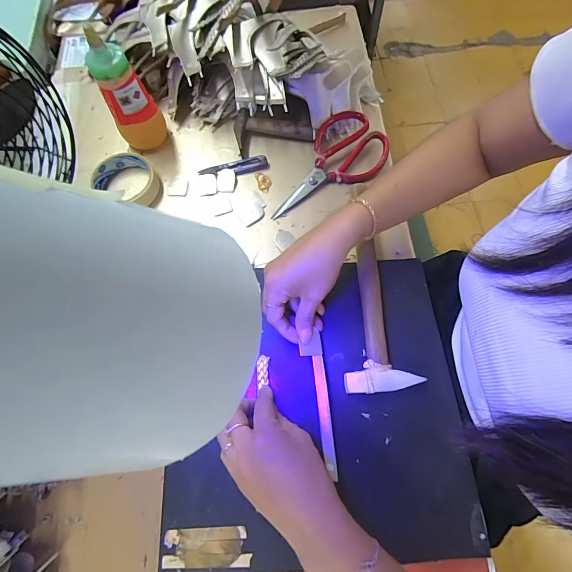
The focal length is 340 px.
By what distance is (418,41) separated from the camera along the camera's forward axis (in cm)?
155.0

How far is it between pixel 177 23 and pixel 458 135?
391 millimetres

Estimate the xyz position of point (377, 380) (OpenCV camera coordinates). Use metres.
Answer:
(0.095, 0.098, 0.347)

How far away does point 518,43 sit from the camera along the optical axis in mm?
1448

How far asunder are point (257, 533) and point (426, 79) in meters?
1.75

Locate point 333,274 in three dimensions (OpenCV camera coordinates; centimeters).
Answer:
(4.7, -1.2, 32.9)

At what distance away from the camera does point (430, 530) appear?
1.035 feet

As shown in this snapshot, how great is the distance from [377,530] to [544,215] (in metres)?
0.30

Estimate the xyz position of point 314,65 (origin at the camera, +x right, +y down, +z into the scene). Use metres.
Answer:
(0.039, -0.302, 0.462)

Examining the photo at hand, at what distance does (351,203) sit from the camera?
34.4 cm

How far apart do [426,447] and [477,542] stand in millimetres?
87

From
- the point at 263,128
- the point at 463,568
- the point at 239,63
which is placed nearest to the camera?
the point at 463,568

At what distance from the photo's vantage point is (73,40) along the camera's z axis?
582 mm

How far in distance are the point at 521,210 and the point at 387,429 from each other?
0.24 metres

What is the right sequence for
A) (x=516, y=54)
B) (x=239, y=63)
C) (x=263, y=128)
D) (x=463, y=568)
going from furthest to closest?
1. (x=516, y=54)
2. (x=263, y=128)
3. (x=239, y=63)
4. (x=463, y=568)

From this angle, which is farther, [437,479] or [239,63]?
[239,63]

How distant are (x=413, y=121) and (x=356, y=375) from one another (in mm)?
1389

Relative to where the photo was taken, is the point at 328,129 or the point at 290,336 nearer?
the point at 290,336

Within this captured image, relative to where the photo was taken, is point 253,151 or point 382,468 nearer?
point 382,468

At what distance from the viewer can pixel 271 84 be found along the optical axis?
457 mm

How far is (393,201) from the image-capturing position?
0.35m

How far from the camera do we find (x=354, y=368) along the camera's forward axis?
0.36 m

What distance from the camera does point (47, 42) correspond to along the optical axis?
57.6 cm
